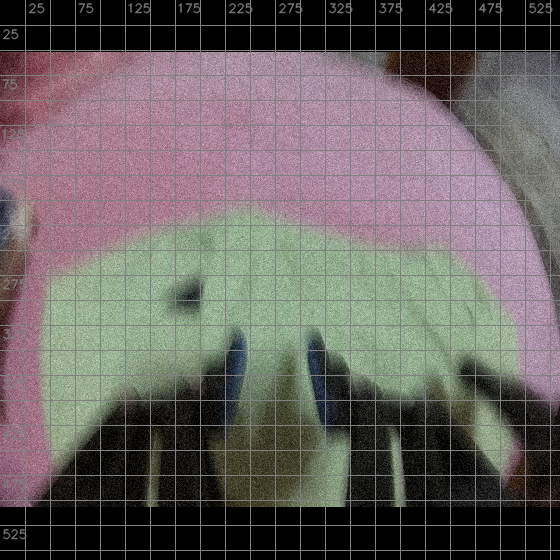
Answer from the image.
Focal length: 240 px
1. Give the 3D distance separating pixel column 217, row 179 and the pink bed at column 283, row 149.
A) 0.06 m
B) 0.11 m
B) 0.11 m
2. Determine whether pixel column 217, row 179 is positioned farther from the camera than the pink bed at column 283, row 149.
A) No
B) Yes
A) No
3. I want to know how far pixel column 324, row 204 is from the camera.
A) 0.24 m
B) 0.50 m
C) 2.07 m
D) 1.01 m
A) 0.24 m
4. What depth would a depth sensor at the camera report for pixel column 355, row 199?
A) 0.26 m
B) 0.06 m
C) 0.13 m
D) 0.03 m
A) 0.26 m
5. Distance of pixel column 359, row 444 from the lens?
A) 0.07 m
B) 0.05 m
B) 0.05 m
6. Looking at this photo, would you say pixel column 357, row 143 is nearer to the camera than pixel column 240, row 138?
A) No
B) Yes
A) No
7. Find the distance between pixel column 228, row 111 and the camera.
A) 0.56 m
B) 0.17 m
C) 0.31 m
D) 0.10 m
C) 0.31 m
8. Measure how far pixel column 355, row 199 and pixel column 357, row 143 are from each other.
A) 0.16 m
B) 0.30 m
A) 0.16 m
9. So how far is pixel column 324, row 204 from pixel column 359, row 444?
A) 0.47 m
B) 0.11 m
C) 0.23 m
C) 0.23 m
